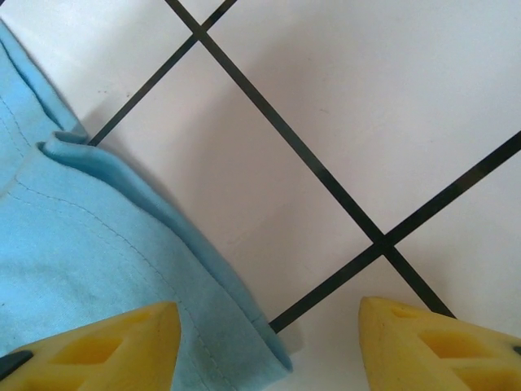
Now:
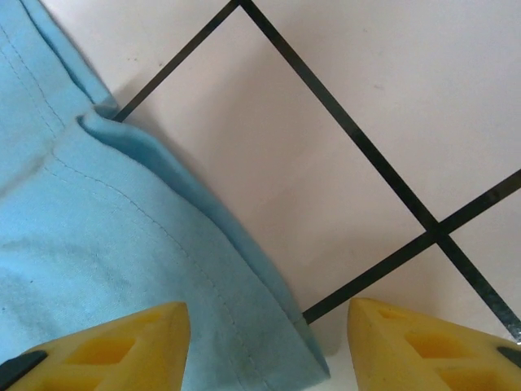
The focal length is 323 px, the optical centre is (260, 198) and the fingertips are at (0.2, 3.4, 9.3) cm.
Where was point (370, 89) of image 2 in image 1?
[318, 113]
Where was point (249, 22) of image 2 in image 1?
[208, 56]
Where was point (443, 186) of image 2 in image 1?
[389, 202]
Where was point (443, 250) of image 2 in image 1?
[389, 261]
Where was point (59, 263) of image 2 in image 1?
[29, 283]
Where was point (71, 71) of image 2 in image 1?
[45, 105]
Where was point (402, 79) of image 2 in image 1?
[345, 102]
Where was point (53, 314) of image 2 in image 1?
[23, 335]
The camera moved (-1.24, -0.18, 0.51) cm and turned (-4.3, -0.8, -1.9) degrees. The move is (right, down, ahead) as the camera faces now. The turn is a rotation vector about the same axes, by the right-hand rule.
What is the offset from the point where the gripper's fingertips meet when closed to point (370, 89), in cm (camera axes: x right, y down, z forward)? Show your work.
In image 1: (318, 113)
Lens distortion: small
Without the rotation = (318, 113) rotated by (4.3, 0.8, 1.9) degrees = (327, 88)
Disparity in x = 327 - 370 = -43 px
Pixels from centre = 327 - 260 = 67 px
Depth = (focal length · move right - pixels from centre · move ahead) / disparity = (323 · (-1.24) - 67 · 0.51) / (-43) = (-400.52 - 34.17) / (-43) = -434.69 / (-43) = 10.1 cm
Right of the camera = (x - centre x) · depth / focal length = (370 - 260) · 10.1 / 323 = 3.4 cm
Down from the camera = (y - centre y) · depth / focal length = (89 - 198) · 10.1 / 323 = -3.4 cm
From the fingertips = (right, down, depth) - fingertips = (3.4, -3.4, 10.1) - (0.2, 3.4, 9.3) = (3.2, -6.8, 0.8) cm
Between the fingers? no
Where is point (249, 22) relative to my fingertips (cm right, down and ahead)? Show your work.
In image 1: (208, 56)
Lens distortion: small
Without the rotation = (208, 56) rotated by (4.3, 0.8, 1.9) degrees = (216, 25)
Disparity in x = 216 - 249 = -33 px
Pixels from centre = 216 - 260 = -44 px
Depth = (focal length · move right - pixels from centre · move ahead) / disparity = (323 · (-1.24) - (-44) · 0.51) / (-33) = (-400.52 - (-22.44)) / (-33) = -378.08 / (-33) = 11.5 cm
Right of the camera = (x - centre x) · depth / focal length = (249 - 260) · 11.5 / 323 = -0.4 cm
Down from the camera = (y - centre y) · depth / focal length = (22 - 198) · 11.5 / 323 = -6.3 cm
From the fingertips = (right, down, depth) - fingertips = (-0.4, -6.3, 11.5) - (0.2, 3.4, 9.3) = (-0.6, -9.7, 2.2) cm
Between the fingers? no
